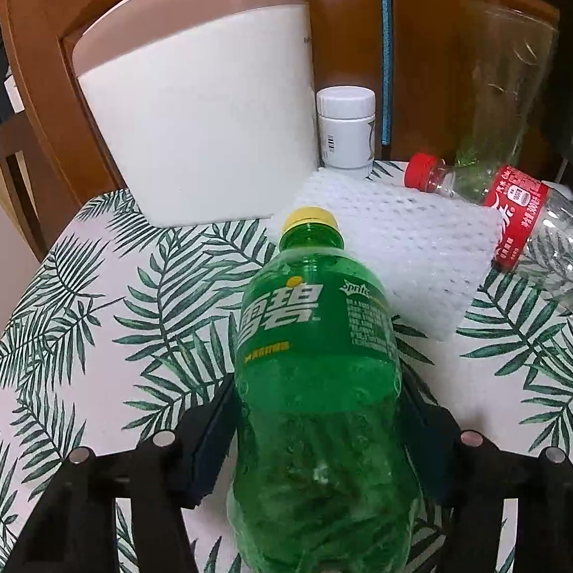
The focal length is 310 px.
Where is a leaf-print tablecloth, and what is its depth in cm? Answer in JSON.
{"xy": [95, 322], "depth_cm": 17.0}
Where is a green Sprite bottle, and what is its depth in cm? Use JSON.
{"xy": [318, 372], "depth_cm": 8.1}
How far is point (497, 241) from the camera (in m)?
0.136
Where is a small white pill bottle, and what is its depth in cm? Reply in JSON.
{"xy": [346, 129], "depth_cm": 19.5}
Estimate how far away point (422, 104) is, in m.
0.203
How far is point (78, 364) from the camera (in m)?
0.152
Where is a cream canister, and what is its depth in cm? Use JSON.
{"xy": [199, 124], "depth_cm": 14.9}
